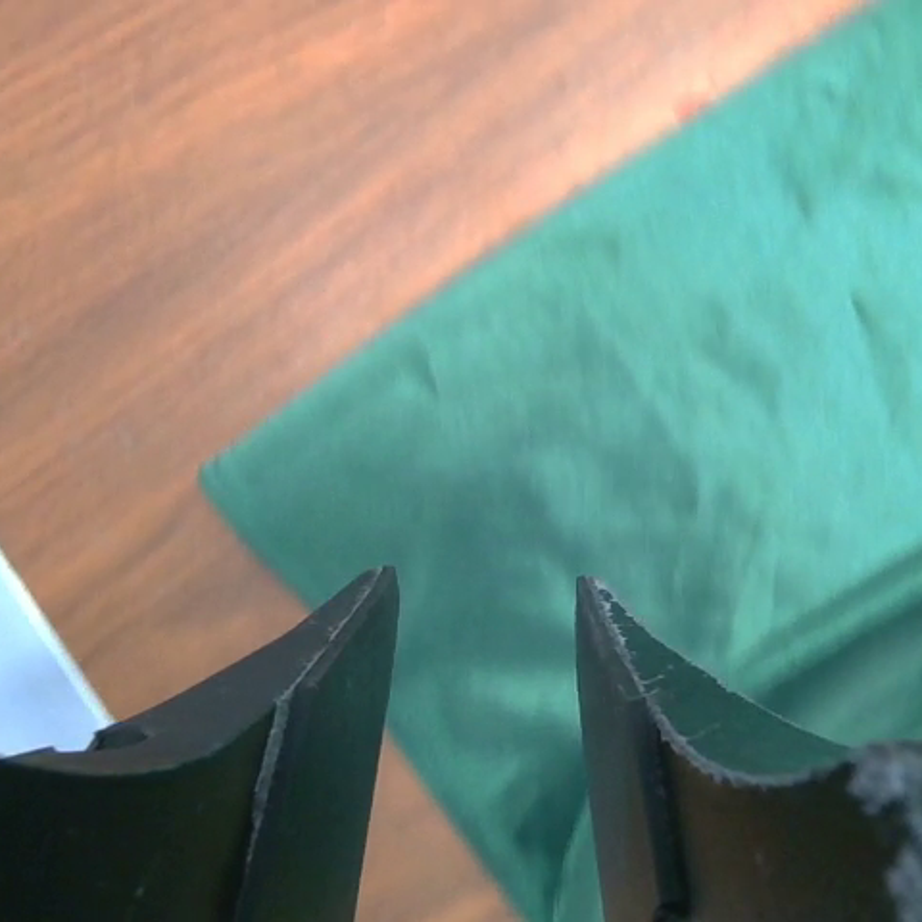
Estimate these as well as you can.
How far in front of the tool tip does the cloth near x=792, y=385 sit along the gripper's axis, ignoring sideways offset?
Around 0.079 m forward.
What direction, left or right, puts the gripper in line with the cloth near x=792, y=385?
Confirmed: right.
